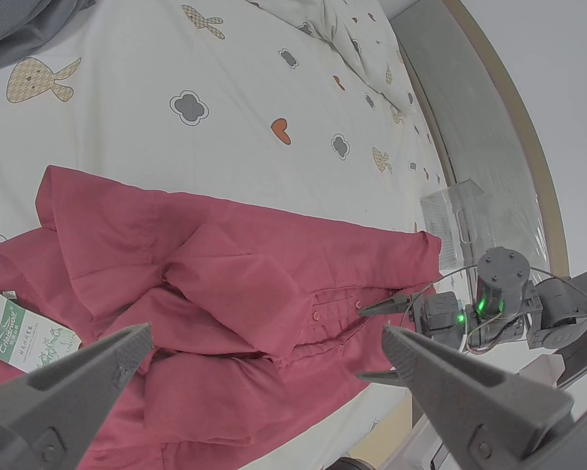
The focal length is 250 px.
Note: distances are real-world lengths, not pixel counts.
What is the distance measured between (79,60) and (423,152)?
0.940 metres

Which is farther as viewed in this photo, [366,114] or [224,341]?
[366,114]

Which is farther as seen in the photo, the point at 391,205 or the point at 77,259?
the point at 391,205

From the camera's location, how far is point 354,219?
1.387ft

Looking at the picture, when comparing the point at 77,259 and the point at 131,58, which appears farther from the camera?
the point at 131,58

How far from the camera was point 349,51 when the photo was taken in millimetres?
514

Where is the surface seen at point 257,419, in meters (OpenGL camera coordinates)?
(-0.025, -0.149, -0.175)

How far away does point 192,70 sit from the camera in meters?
0.255

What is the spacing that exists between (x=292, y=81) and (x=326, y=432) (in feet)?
1.835

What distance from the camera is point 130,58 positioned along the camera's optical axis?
0.199 metres

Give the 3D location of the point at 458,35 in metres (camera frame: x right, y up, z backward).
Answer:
(0.780, 0.858, -0.797)

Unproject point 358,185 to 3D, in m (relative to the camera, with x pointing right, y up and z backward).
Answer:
(0.123, 0.091, -0.454)

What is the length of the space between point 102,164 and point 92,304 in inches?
4.97

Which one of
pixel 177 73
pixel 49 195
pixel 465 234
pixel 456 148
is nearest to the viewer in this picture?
pixel 49 195

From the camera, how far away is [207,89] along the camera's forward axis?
268 millimetres

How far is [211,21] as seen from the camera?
289 mm

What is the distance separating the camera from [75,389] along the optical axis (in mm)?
45

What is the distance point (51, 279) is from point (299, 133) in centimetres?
35.9

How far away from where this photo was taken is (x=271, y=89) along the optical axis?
0.346m

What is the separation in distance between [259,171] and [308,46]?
0.375 m

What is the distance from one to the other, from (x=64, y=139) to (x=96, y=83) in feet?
0.234

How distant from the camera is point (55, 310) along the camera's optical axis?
124mm

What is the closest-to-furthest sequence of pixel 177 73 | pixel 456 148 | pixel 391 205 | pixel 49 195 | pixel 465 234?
pixel 49 195 → pixel 177 73 → pixel 391 205 → pixel 465 234 → pixel 456 148
